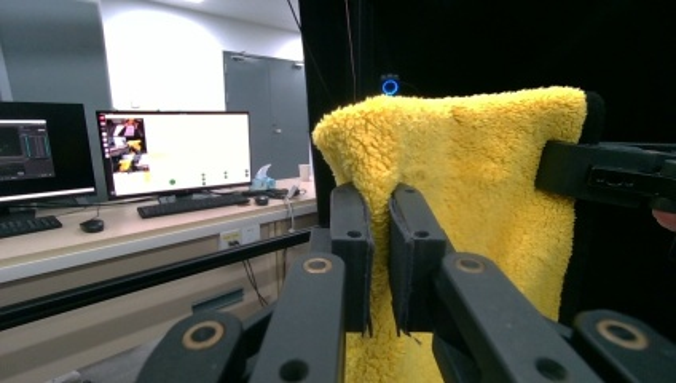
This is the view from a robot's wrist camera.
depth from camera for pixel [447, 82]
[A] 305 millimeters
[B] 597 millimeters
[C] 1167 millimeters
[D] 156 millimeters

[C]

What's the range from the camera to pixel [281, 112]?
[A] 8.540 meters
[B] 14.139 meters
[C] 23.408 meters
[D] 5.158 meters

[D]

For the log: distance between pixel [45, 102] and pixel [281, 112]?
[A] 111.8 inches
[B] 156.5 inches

[B]

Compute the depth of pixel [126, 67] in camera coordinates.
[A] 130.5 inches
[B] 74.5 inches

[A]

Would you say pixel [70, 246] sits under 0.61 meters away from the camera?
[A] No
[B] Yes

[A]

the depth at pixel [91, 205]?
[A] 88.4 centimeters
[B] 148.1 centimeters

[B]

